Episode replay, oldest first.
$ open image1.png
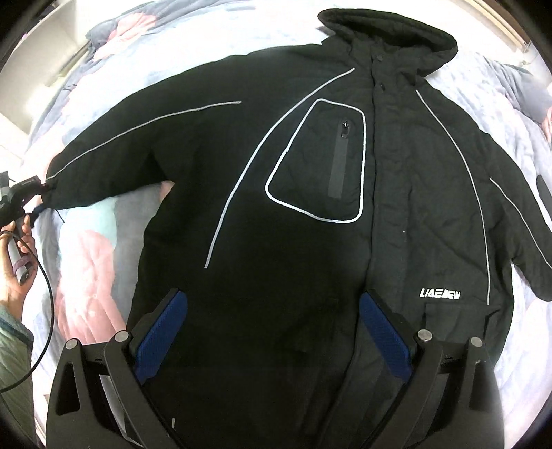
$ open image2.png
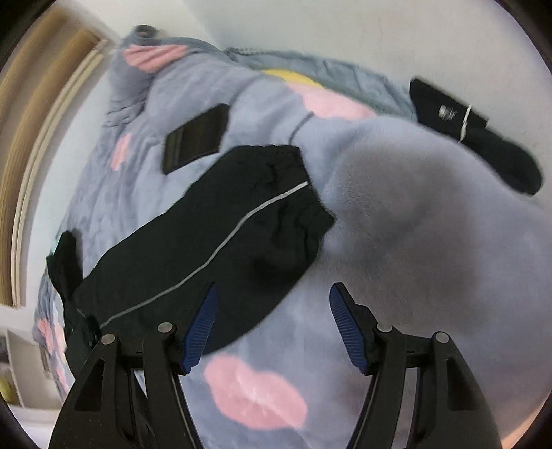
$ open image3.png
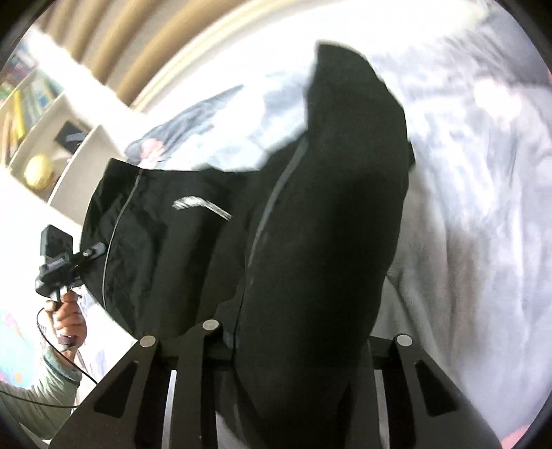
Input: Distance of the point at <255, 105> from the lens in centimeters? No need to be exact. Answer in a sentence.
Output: The camera is 55cm from the point at <255, 105>.
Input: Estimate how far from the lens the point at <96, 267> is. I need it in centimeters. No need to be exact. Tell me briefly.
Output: 25cm from the camera.
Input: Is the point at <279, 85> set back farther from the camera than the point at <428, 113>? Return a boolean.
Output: True
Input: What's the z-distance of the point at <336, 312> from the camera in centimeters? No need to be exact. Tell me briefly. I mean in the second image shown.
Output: Estimated at 10cm.
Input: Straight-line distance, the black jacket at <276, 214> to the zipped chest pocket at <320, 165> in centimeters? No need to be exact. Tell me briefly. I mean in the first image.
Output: Around 7cm.
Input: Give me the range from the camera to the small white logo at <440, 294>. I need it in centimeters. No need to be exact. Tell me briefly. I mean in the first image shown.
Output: Estimated at 17cm.
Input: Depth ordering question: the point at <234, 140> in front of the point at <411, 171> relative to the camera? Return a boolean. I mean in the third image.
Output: False
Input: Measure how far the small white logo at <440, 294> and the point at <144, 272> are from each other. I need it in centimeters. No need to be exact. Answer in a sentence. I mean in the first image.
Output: The distance is about 32cm.
